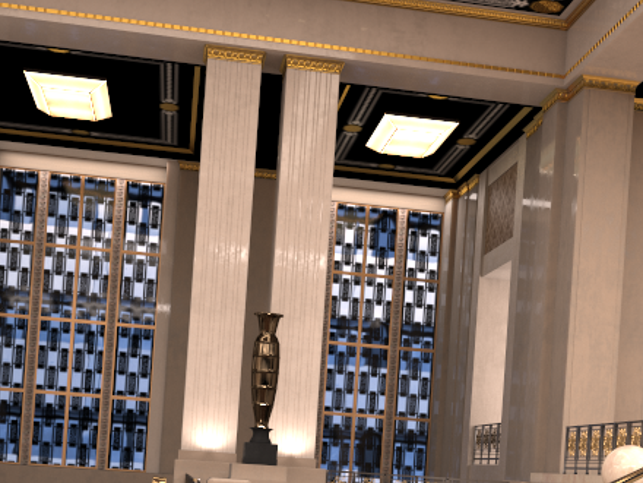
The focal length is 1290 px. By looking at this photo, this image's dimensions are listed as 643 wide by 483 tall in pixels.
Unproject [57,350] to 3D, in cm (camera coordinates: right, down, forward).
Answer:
(-481, 200, 2391)

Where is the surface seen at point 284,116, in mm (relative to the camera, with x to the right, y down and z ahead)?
(-474, -1605, 17514)

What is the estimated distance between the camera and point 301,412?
665 inches

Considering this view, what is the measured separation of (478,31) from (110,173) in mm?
9087

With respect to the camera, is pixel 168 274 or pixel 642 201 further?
pixel 168 274

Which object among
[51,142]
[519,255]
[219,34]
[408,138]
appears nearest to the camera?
[219,34]

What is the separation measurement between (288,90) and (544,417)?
217 inches

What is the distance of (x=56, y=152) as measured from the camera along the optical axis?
24286 millimetres

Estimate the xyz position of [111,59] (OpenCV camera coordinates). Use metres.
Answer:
(-2.92, -2.49, 19.04)

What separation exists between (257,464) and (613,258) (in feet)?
17.9

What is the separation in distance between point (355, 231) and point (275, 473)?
33.7 ft

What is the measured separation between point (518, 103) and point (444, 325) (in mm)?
6406

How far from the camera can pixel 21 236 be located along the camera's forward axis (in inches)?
952

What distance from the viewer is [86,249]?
2427 centimetres

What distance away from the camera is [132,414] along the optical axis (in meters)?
23.9

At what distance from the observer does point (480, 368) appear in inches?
871

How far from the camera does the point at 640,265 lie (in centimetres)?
1777

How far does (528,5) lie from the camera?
17.6 metres

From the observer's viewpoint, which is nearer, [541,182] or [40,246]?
[541,182]

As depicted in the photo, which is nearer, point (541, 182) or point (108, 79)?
point (541, 182)

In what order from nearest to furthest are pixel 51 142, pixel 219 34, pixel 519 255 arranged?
1. pixel 219 34
2. pixel 519 255
3. pixel 51 142

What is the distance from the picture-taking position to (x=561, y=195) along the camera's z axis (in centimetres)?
1780

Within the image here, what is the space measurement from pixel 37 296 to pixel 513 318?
9.15m
